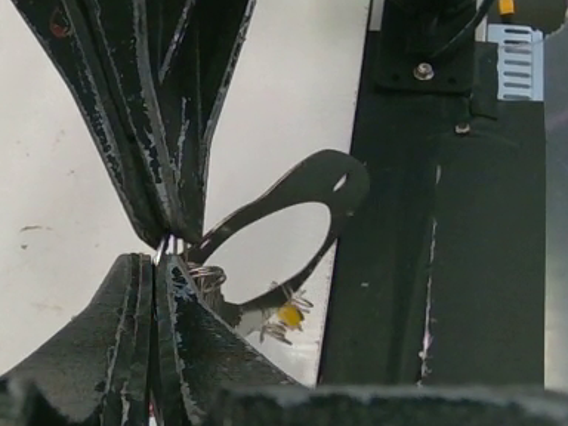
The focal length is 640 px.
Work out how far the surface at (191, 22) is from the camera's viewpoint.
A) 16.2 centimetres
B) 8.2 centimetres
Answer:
A
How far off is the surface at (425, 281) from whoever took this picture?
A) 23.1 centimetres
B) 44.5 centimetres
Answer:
B
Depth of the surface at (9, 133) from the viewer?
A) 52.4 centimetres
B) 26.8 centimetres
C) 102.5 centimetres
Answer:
A
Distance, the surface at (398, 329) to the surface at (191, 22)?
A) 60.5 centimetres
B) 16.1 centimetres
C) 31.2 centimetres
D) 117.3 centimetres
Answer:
C
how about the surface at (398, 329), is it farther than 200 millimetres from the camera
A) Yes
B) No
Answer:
A
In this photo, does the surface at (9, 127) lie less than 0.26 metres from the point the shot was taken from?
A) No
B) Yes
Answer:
A
